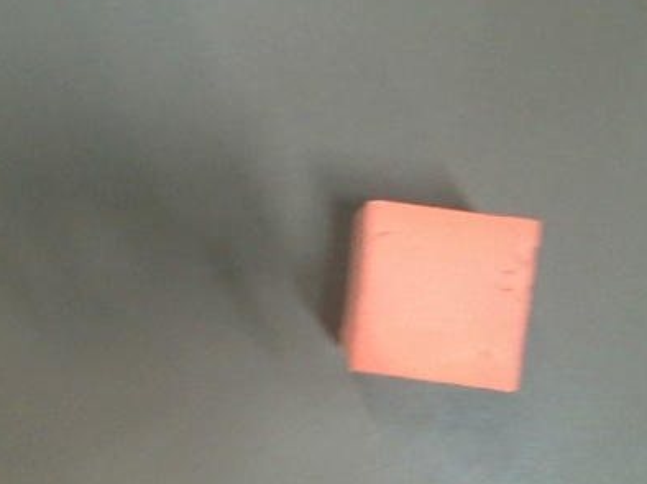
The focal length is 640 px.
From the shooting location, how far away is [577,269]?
11.49 inches

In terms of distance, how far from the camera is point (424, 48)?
292 mm

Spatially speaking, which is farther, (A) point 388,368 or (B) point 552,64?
(B) point 552,64

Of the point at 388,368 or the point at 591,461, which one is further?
the point at 591,461

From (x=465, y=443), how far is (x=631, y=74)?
0.18 m

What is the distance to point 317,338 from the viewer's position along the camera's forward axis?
28.6 cm

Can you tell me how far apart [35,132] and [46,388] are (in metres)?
0.12

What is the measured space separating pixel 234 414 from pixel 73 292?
92mm

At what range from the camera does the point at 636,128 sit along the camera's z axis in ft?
0.97

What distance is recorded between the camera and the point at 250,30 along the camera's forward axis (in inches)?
11.36

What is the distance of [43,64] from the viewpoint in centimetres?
28.4

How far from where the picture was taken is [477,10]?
0.961ft

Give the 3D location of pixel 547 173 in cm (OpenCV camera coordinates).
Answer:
(9.8, -3.0, 29.2)

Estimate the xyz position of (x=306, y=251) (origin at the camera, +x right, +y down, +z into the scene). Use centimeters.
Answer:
(-0.8, 0.5, 28.7)

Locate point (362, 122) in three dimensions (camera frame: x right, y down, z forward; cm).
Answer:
(1.6, -5.3, 28.9)

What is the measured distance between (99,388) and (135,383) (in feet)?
0.06

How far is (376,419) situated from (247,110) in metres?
0.15

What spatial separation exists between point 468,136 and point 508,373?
11.1 cm

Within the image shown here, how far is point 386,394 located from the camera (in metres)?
0.29

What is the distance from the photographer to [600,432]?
0.29 meters
